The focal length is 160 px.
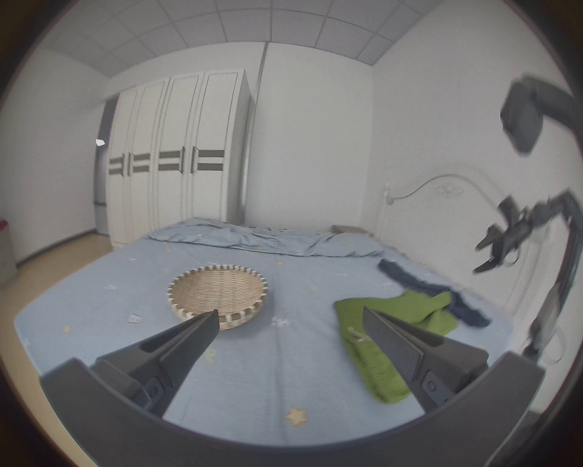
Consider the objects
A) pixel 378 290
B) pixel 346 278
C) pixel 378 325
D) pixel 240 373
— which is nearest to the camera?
pixel 378 325

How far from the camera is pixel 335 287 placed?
2.002 ft

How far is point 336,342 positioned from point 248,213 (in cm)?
173.0

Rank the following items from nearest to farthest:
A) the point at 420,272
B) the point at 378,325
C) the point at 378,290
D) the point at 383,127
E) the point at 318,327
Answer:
the point at 378,325
the point at 318,327
the point at 378,290
the point at 420,272
the point at 383,127

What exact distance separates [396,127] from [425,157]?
0.593m

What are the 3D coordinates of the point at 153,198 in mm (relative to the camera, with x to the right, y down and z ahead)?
(-1333, -337, 1202)

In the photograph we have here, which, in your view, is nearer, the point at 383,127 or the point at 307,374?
the point at 307,374

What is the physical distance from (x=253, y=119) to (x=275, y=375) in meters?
2.112

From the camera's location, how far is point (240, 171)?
167.5cm

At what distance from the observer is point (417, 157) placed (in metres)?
1.019

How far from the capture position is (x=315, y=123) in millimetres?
1677

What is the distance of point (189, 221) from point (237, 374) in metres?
1.200

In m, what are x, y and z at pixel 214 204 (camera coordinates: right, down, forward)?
(-0.687, -0.263, 1.313)

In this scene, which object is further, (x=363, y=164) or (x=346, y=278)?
(x=363, y=164)

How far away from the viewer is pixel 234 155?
1.352 metres

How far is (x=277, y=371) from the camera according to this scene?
0.851 feet

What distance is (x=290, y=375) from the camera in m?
0.253

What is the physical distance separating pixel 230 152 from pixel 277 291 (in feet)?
4.050

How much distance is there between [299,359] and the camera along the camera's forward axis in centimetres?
29.5

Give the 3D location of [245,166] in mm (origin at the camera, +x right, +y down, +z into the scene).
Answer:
(-530, -775, 1696)

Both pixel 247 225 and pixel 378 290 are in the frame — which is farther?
pixel 247 225

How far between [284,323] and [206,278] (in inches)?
12.10

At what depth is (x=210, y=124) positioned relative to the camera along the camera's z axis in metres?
1.117
